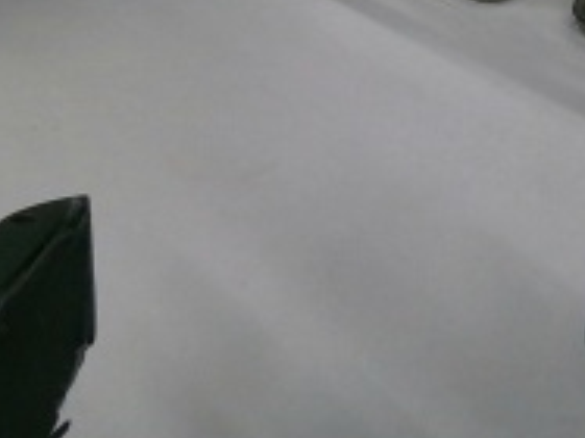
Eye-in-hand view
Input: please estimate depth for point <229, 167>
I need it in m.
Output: ~0.185 m.
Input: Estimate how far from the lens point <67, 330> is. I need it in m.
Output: ~0.084 m.
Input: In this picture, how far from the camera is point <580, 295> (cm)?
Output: ~15.2 cm.
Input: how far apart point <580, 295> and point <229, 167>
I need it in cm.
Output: ~9.2 cm.
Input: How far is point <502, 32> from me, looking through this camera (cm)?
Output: ~21.1 cm.
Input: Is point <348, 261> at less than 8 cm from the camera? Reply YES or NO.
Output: NO.
